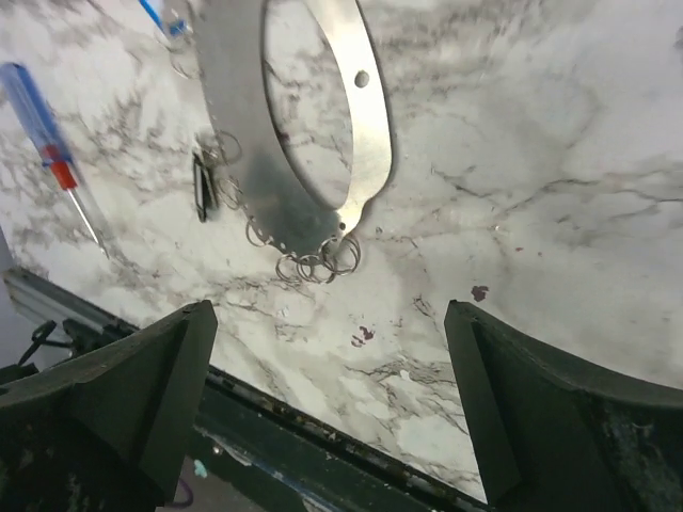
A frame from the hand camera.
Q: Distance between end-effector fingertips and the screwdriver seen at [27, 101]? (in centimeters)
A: About 39.5 centimeters
